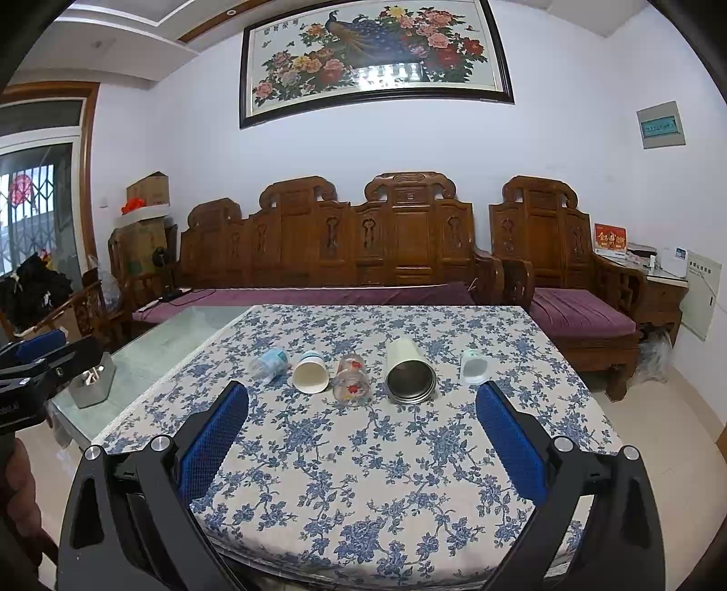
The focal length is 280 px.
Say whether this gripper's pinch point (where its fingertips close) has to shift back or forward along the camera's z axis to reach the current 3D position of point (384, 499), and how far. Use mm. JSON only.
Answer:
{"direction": "forward", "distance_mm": 170}

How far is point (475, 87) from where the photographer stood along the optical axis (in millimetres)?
1209

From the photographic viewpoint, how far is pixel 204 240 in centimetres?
184.0

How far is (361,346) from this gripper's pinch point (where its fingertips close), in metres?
0.583

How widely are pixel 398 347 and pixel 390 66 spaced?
5.706ft

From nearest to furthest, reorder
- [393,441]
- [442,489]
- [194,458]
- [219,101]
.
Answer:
[194,458]
[442,489]
[393,441]
[219,101]

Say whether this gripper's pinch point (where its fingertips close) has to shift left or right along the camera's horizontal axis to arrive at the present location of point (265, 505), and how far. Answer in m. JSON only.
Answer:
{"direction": "left", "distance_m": 0.130}

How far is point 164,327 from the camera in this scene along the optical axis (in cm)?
90.9

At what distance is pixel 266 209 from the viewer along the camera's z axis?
5.601 feet

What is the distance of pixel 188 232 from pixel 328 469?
7.142ft

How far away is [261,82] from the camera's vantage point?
141.5cm

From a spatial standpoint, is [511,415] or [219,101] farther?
[219,101]

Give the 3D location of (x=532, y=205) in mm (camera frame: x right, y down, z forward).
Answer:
(1003, -594, 1347)

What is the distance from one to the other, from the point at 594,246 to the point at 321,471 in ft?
6.172

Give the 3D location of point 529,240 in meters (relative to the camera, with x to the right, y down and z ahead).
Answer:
(0.972, -0.381, 1.385)

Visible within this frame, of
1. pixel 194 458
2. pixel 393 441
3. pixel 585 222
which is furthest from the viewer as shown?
pixel 585 222

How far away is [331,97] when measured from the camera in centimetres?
140.8

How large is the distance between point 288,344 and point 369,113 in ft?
4.807

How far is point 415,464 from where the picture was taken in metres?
0.353

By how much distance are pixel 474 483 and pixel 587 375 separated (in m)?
1.180

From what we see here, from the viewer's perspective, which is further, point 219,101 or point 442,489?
point 219,101

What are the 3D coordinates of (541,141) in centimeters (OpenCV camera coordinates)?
(110.3, -101.1, 123.1)

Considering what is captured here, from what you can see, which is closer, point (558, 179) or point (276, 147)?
point (558, 179)

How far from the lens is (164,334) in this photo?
83.7cm

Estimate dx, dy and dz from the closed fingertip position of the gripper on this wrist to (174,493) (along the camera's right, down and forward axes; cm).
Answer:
(-4.9, 1.1, -8.2)

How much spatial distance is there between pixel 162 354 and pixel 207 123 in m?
1.914

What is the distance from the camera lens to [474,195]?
4.764ft
